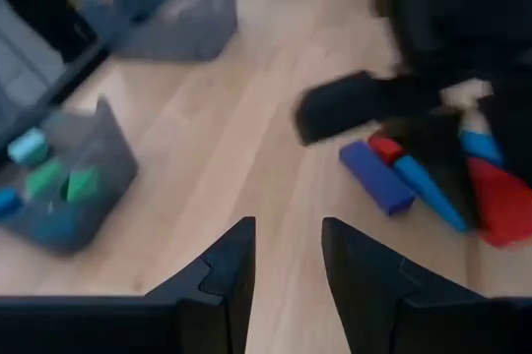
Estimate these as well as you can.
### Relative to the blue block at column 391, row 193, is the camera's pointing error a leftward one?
yes

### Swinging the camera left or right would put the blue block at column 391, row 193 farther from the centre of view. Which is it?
left

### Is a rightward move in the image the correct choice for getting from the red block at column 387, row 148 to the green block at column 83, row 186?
no

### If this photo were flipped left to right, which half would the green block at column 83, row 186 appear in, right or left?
right

